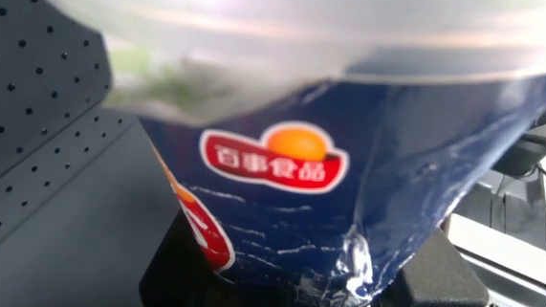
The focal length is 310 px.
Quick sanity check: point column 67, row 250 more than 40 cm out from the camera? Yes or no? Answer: No.
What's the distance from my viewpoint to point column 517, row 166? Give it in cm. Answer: About 47.6 cm.
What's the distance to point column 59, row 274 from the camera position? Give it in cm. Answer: About 25.7 cm.
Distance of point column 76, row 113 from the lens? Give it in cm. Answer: About 29.5 cm.
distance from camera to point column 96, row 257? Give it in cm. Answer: About 26.9 cm.
